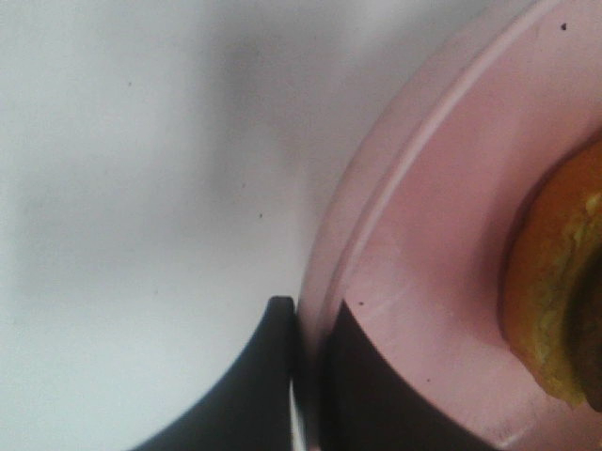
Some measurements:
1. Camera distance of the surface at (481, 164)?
117 mm
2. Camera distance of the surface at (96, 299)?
158 mm
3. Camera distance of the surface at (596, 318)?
123 mm
